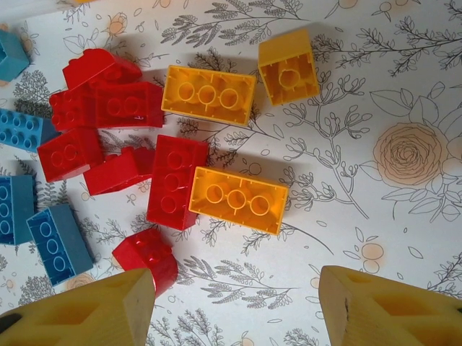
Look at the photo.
### From the camera's view, can you rule out the blue brick seen at 65,255 being to the right of the red lego seen at 178,155?
A. yes
B. no
A

### If the gripper is at the image centre, which way, left or right, must it move in the image to reach the blue brick seen at 65,255?
A. left
B. right
A

### Which of the orange lego seen at 229,196 or the yellow lego seen at 211,95 sits with a smaller gap to the image's upper border?
A. the yellow lego
B. the orange lego
A

